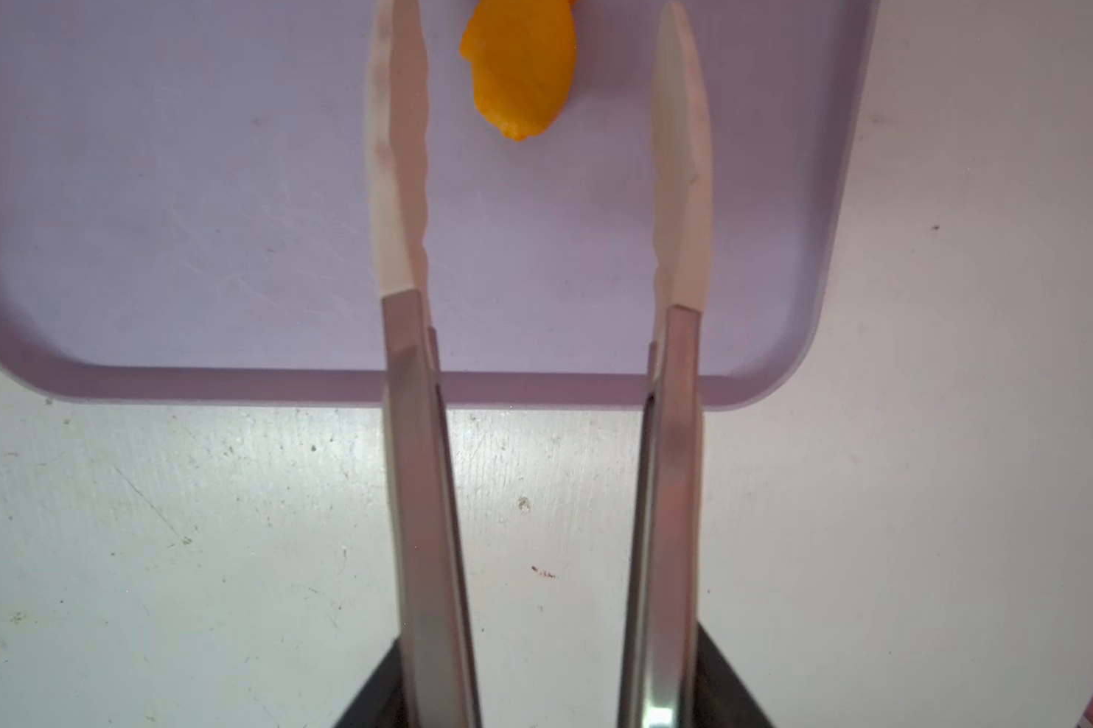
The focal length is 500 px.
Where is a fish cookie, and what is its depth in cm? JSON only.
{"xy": [523, 66], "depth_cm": 15.0}
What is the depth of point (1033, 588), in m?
0.256
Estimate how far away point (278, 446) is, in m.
0.210
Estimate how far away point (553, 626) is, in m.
0.246
